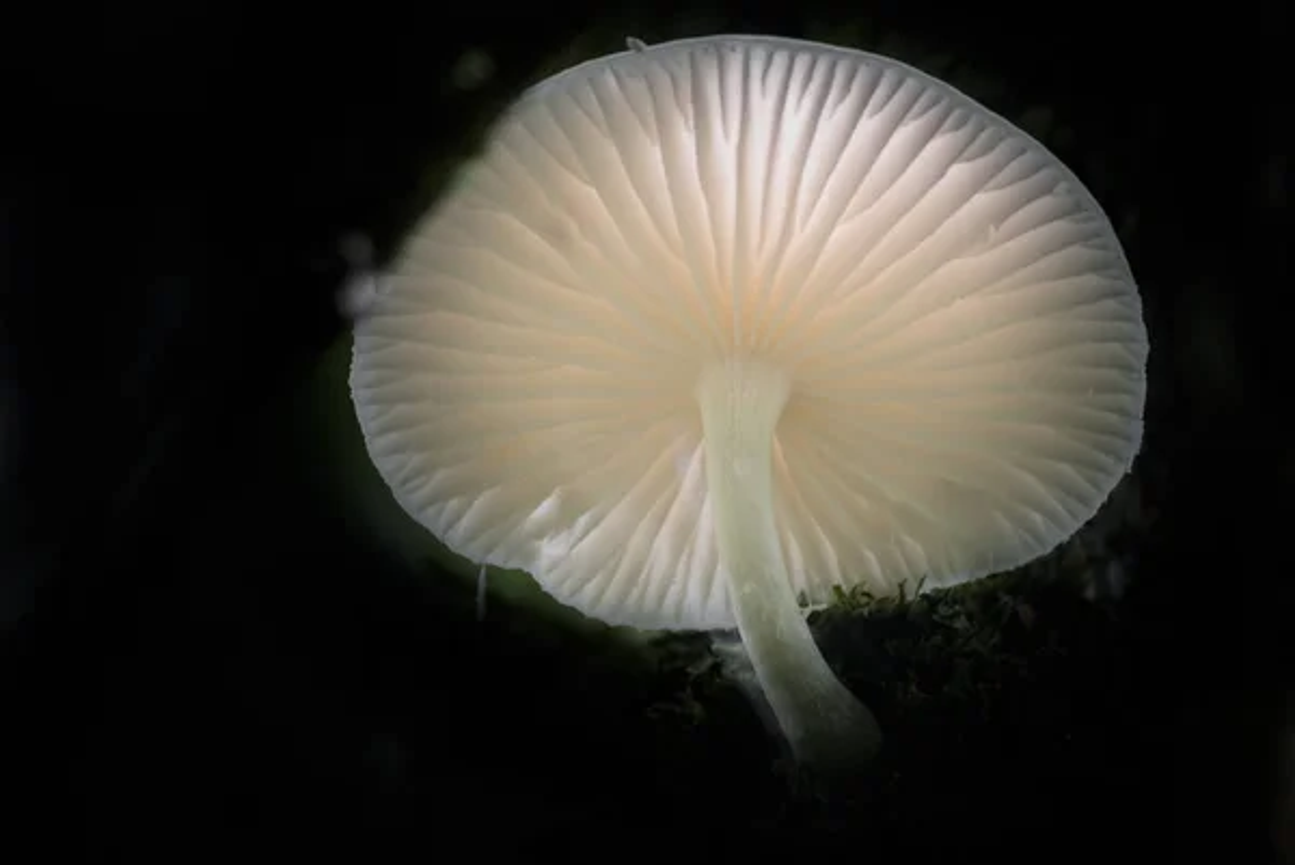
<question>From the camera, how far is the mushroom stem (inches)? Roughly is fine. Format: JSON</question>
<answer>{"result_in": 3}</answer>
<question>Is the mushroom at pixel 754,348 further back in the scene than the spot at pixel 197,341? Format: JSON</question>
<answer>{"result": true}</answer>
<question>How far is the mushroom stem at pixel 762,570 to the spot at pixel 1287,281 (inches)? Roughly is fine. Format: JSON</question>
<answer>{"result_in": 1}</answer>
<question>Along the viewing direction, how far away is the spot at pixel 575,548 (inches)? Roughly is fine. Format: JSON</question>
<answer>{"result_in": 3}</answer>
